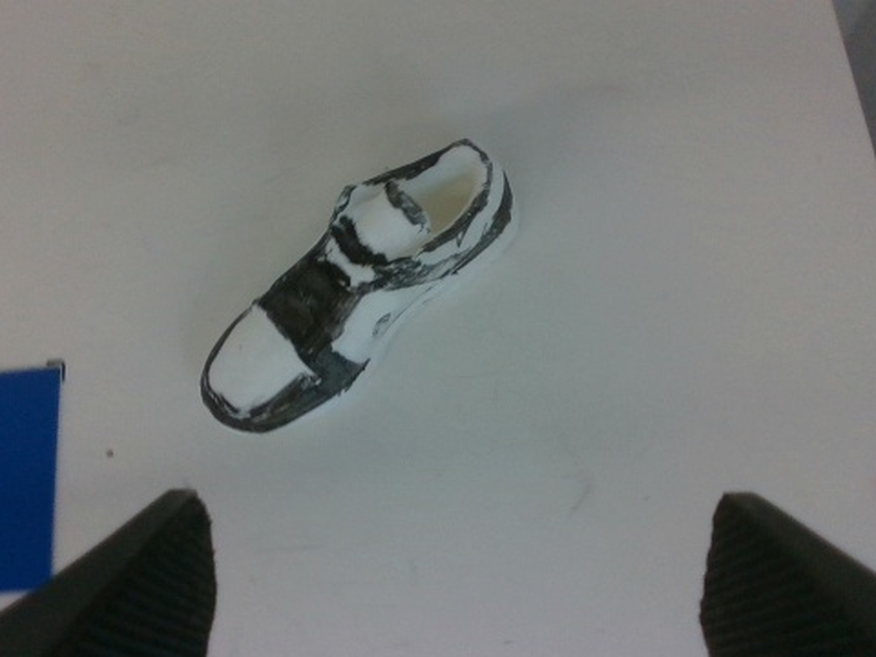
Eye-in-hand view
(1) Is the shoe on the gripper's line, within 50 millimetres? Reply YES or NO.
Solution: YES
